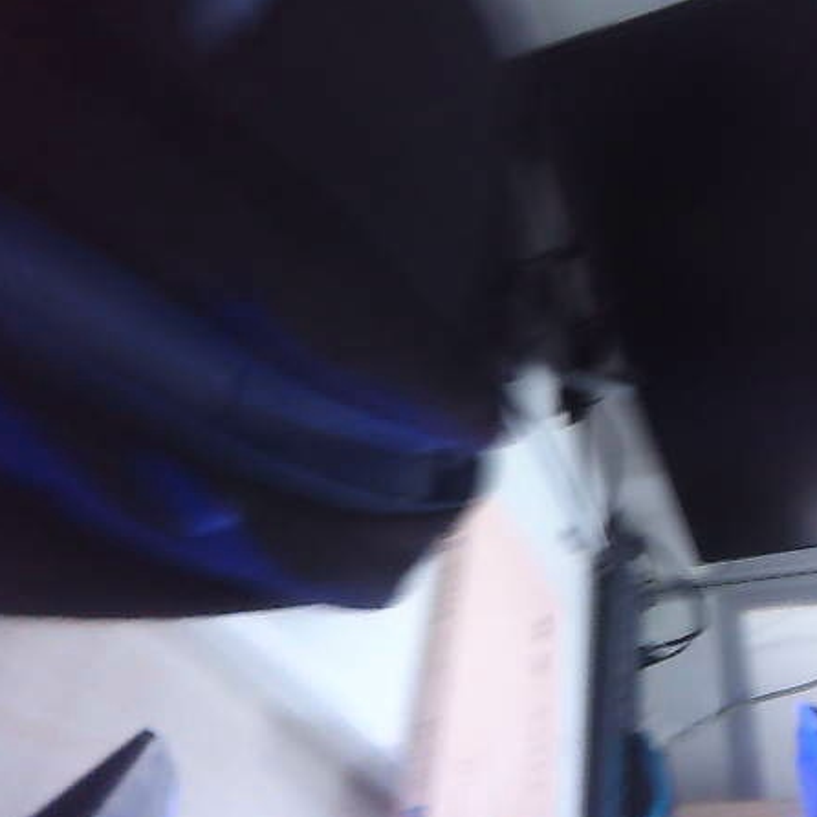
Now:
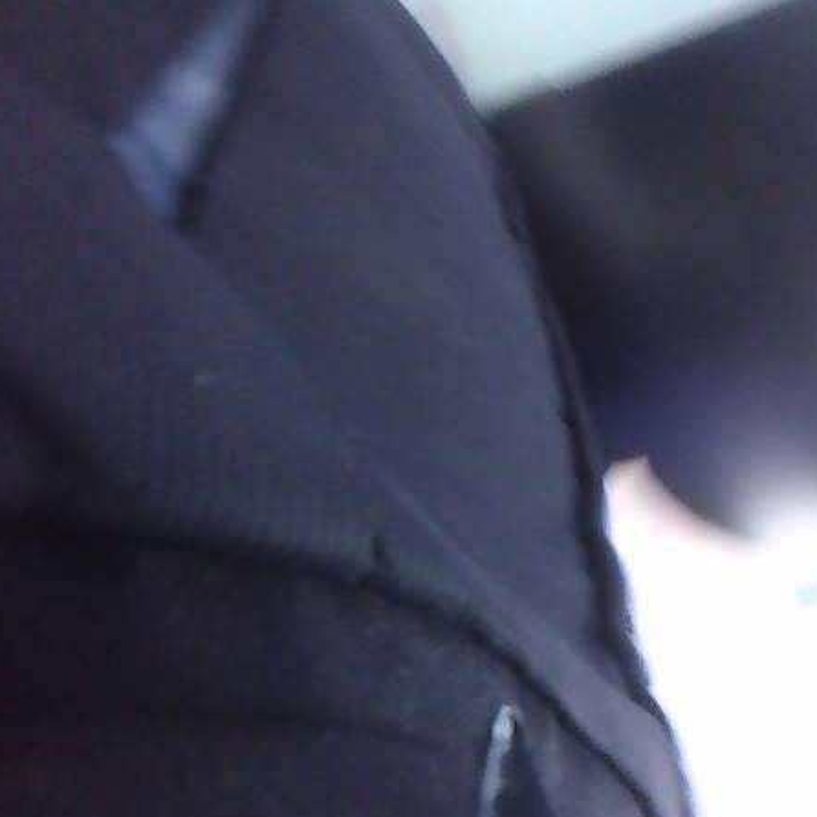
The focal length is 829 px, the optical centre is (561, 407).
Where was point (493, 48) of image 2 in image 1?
hidden
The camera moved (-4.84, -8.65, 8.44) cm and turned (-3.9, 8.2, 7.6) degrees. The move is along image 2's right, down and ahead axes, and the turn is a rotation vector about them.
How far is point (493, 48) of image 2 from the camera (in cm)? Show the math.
Same point in image 1: hidden, so can't triangulate
Estimated depth ≈ 50.3 cm
